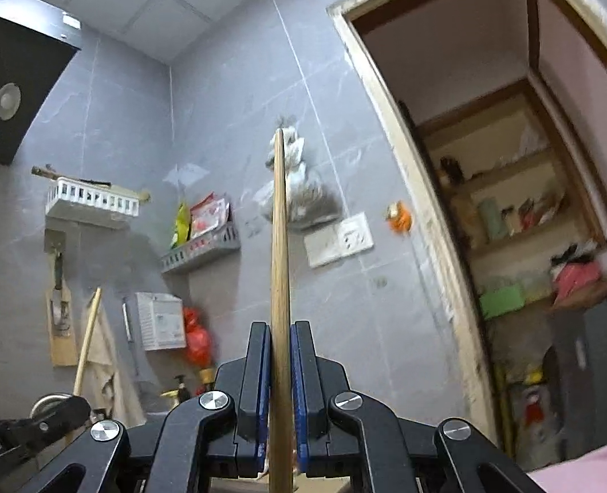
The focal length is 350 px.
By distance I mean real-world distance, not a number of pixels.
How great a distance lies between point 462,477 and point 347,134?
35.62 inches

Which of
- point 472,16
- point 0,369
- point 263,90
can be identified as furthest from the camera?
point 472,16

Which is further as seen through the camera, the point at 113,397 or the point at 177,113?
the point at 177,113

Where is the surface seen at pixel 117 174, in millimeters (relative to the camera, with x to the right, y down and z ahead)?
(-593, -230, 1002)

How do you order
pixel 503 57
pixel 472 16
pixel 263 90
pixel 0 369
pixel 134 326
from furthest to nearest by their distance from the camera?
1. pixel 503 57
2. pixel 472 16
3. pixel 263 90
4. pixel 134 326
5. pixel 0 369

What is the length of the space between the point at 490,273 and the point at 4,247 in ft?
7.091

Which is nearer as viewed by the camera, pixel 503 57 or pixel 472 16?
pixel 472 16

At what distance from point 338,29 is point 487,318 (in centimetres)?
152.4

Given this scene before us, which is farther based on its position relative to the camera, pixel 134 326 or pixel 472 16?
pixel 472 16

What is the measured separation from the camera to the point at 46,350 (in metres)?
0.638

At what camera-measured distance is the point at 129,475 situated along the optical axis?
60 mm

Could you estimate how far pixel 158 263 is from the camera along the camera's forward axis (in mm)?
1041

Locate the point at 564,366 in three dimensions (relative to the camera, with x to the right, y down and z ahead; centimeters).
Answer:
(105.8, 47.8, 106.7)

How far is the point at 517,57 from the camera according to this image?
1.653m

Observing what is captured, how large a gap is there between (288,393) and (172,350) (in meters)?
0.979

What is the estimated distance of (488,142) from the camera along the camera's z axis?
1916 millimetres

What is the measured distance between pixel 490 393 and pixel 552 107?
172.4 cm

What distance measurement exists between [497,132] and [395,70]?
754mm

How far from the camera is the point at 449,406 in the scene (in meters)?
0.671

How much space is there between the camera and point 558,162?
160.6cm

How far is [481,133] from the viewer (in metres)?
1.945

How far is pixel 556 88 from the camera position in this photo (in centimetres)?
137.5

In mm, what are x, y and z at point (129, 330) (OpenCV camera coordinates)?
(-475, 233, 866)
